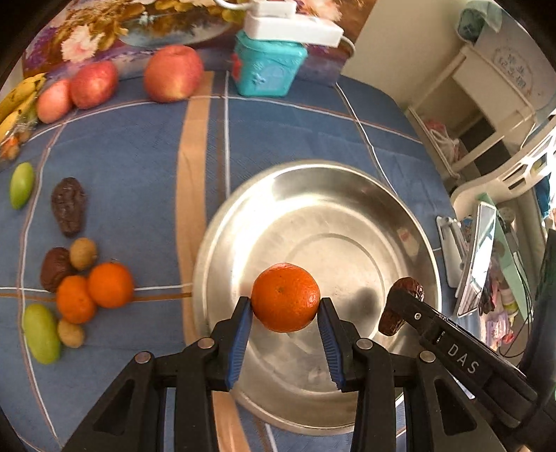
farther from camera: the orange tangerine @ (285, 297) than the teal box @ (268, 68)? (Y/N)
N.
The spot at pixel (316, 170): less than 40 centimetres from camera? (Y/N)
Y.
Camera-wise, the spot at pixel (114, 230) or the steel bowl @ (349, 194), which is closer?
spot at pixel (114, 230)
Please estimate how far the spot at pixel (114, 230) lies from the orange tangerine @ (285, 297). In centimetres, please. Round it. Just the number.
15
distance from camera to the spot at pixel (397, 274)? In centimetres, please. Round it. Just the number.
20
